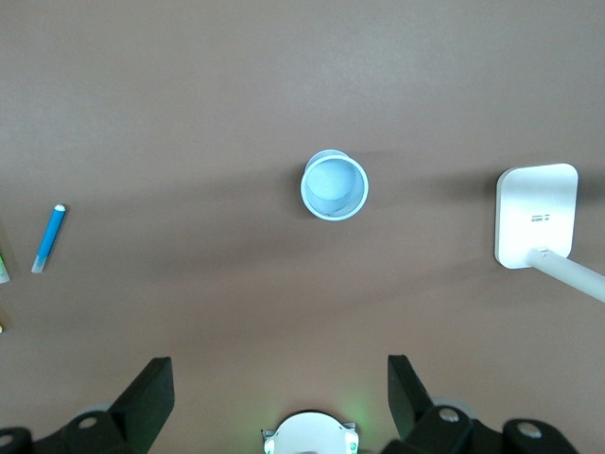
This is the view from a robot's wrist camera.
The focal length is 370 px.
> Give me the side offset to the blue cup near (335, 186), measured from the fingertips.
6.3 centimeters right, roughly.
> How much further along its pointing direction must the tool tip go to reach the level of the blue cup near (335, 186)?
42.6 centimeters from the fingertips.
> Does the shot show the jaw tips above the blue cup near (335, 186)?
No.
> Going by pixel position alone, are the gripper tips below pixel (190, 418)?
No.
